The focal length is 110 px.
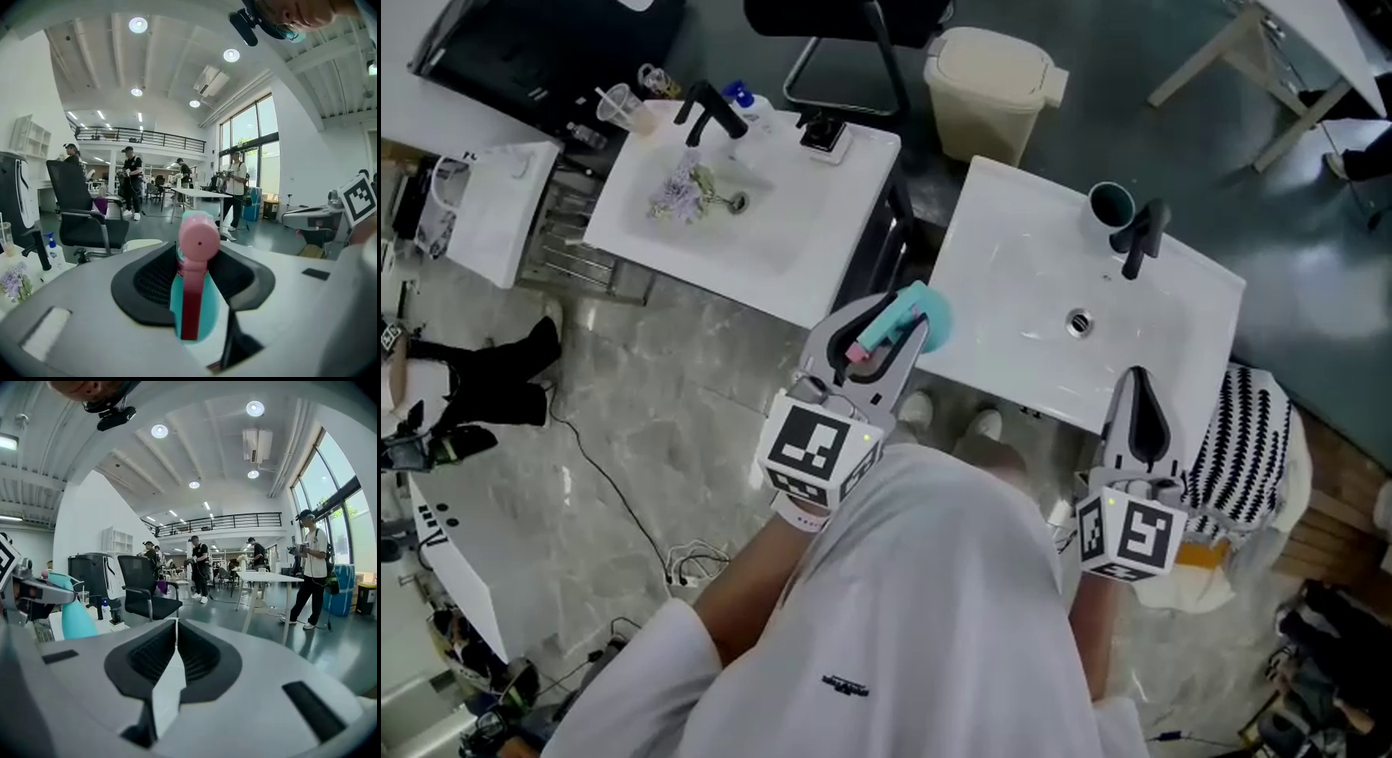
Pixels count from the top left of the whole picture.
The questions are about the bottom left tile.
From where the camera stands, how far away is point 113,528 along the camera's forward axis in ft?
8.18

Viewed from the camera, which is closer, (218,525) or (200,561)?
(200,561)

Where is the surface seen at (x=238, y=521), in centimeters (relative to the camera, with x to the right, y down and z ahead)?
(264.1, -251.7, 536.0)

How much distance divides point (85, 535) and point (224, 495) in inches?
257.23

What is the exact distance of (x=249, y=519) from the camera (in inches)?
201.08

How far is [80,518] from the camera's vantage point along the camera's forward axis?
1.79 m

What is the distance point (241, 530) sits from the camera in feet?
16.70

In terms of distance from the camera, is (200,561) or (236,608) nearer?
(236,608)

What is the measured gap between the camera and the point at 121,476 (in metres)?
4.59

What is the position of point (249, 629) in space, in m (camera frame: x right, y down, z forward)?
(0.838, 0.809, 1.315)

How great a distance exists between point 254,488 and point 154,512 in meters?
6.20

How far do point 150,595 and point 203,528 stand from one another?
20.424 feet

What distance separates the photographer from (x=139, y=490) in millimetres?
5802

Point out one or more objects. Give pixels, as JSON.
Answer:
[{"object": "teal bottle", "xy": [77, 615]}]

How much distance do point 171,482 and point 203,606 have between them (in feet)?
23.05

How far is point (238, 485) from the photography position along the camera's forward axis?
492.8 centimetres

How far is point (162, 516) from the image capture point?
7329mm

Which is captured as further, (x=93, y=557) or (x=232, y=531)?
(x=232, y=531)
